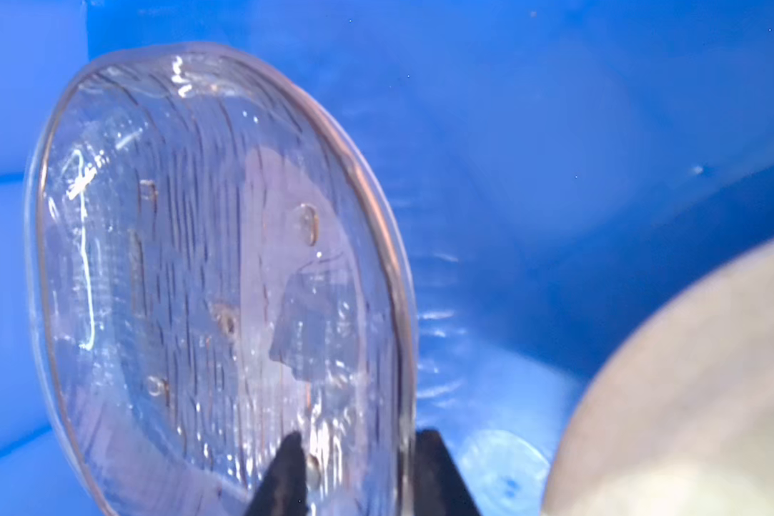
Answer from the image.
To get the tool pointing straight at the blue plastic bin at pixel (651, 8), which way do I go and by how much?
5.3 cm to the right, then 7.6 cm up
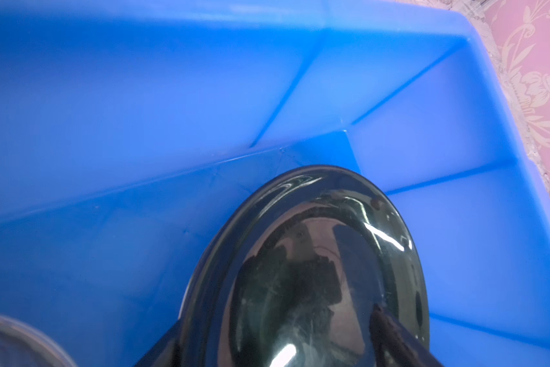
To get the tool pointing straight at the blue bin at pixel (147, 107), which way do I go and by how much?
4.1 cm to the left, then 8.0 cm up
